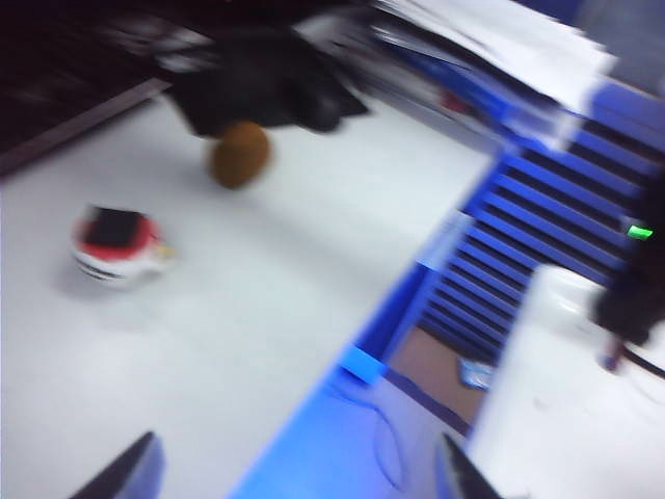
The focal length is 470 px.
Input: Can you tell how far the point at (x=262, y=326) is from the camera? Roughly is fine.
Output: 36 cm or so.
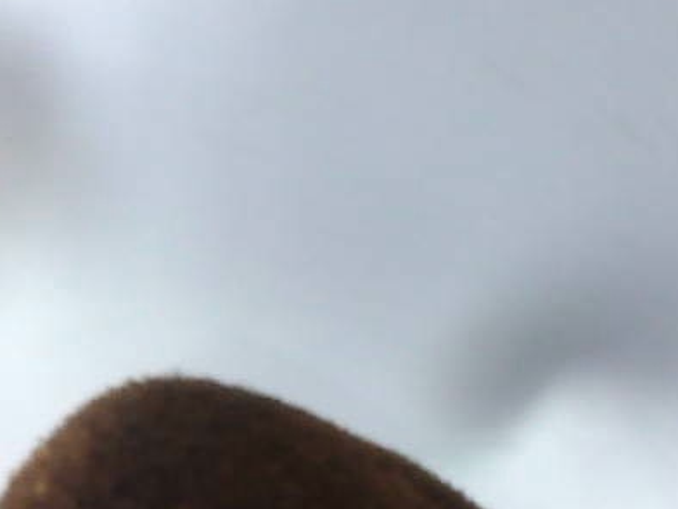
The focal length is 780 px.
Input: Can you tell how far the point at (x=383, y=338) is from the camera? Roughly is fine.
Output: 14 cm or so.
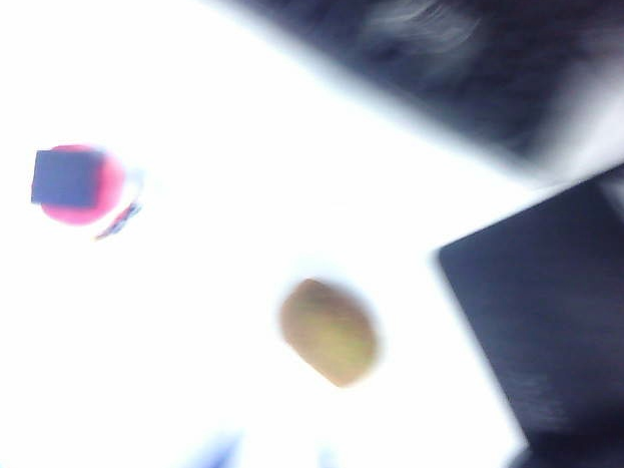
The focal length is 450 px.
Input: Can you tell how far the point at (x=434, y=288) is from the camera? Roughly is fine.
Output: 30 cm or so.
